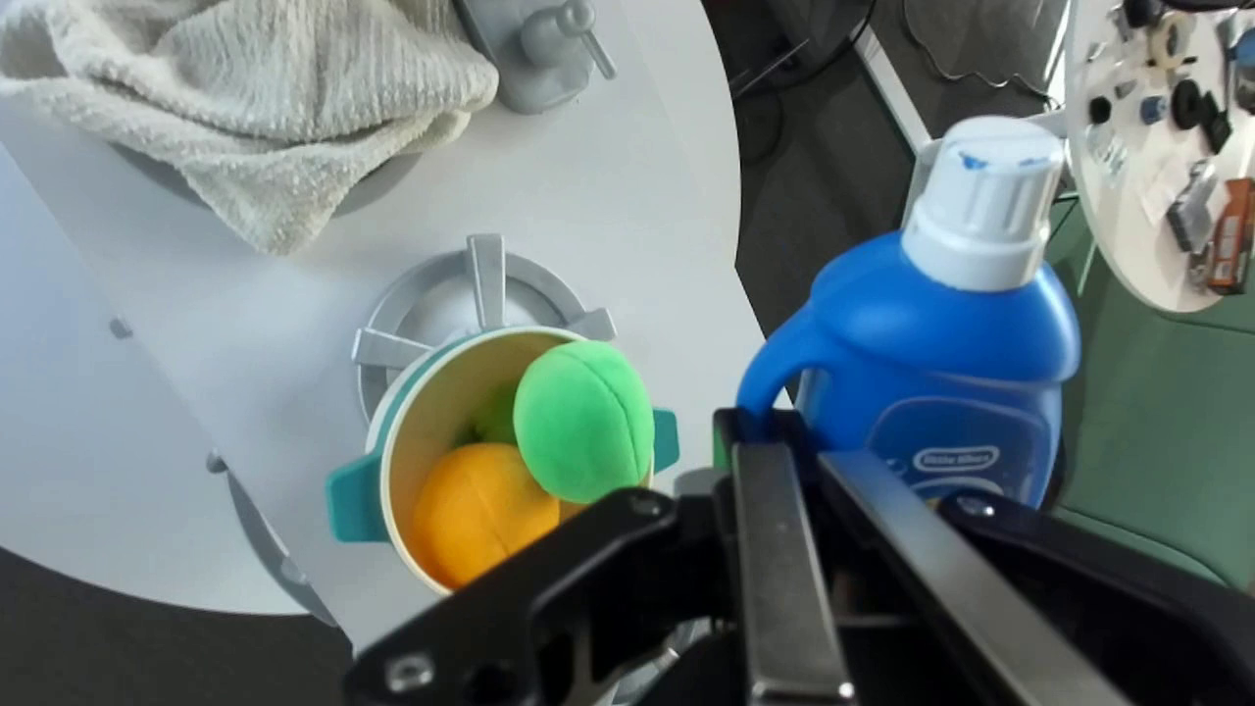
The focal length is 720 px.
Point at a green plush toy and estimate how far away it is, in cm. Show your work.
Location: (581, 400)
Opposite edges: (517, 445), (647, 397)
Size in pixels = √((647 - 517)² + (445 - 397)²) = 139 px
Real size ≈ 5.6 cm
Depth = focal length · real size / size in pixels = 720 · 5.6 / 139 = 29.0 cm
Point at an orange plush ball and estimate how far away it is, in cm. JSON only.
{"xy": [485, 511], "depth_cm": 30.0}
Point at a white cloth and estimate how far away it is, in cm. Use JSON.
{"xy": [272, 94], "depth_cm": 28.9}
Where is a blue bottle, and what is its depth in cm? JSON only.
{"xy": [929, 341], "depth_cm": 12.9}
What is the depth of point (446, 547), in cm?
30.0
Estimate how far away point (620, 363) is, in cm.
29.9
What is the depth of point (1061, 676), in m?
0.07
